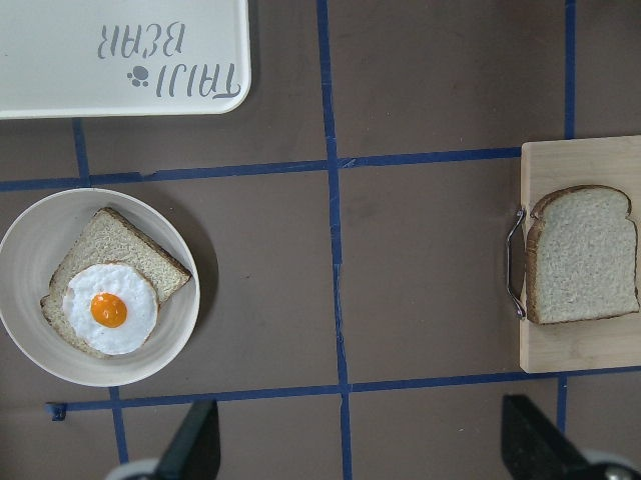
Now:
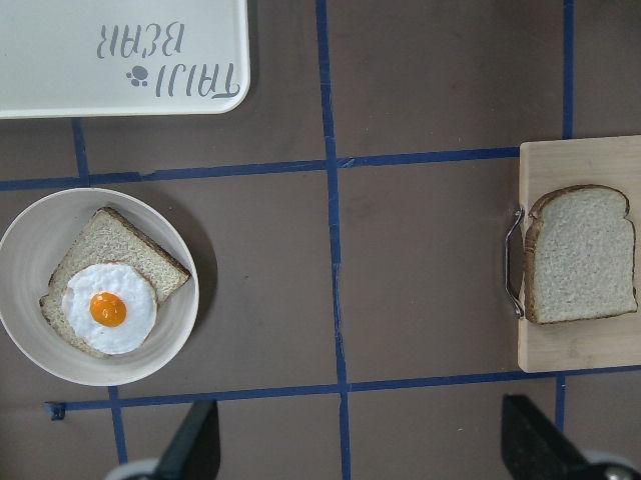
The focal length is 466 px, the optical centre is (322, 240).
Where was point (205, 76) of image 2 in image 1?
[206, 76]
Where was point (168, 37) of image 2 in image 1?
[169, 37]
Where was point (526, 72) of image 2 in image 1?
[527, 72]
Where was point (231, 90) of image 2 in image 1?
[232, 90]
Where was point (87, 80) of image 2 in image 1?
[88, 80]
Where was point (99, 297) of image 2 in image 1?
[100, 298]
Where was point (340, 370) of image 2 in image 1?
[341, 370]
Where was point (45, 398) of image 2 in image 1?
[46, 399]
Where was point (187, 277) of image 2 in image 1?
[188, 277]
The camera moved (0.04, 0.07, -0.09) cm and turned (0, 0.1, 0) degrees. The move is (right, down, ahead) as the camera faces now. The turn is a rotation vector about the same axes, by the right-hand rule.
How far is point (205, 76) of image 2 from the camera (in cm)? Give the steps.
In image 1: (206, 76)
Lens distortion: small
Without the rotation = (206, 76) rotated by (0, -0.1, 0) degrees = (205, 76)
Parallax in x = 205 - 205 = 0 px, too small to triangulate
Depth by eye ≈ 44.4 cm
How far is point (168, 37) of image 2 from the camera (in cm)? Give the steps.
In image 1: (169, 37)
Lens distortion: small
Without the rotation = (169, 37) rotated by (0, -0.1, 0) degrees = (168, 37)
Parallax in x = 168 - 168 = 0 px, too small to triangulate
Depth by eye ≈ 43.7 cm
